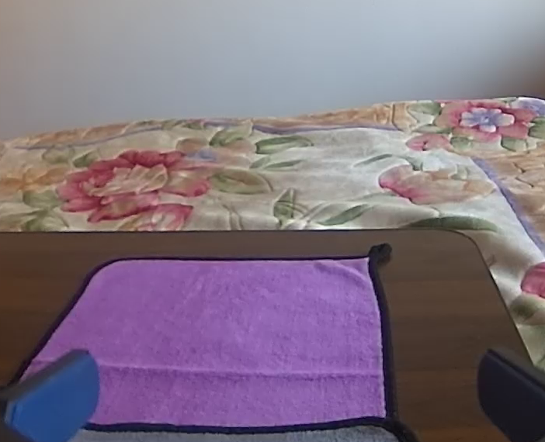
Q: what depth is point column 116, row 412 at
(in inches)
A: Approximately 14.6 in.
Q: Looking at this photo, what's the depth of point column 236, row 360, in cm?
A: Approximately 42.1 cm.
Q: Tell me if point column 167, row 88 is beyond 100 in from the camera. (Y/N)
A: N.
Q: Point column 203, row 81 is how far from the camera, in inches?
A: Approximately 70.8 in.
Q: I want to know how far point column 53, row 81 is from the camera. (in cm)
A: Approximately 183.9 cm.
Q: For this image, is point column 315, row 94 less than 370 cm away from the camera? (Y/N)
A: Y.
